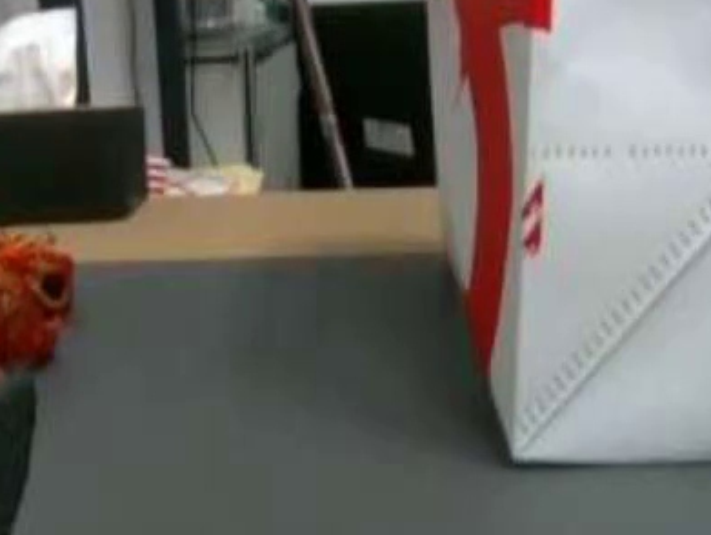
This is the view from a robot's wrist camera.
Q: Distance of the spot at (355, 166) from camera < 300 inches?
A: yes
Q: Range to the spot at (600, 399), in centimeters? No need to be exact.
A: about 36 centimeters
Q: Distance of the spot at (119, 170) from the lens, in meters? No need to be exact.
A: about 0.81 meters
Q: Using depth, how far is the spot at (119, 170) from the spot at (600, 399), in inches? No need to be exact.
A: about 22 inches
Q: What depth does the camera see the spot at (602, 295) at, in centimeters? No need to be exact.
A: about 35 centimeters
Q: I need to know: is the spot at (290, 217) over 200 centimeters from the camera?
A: no
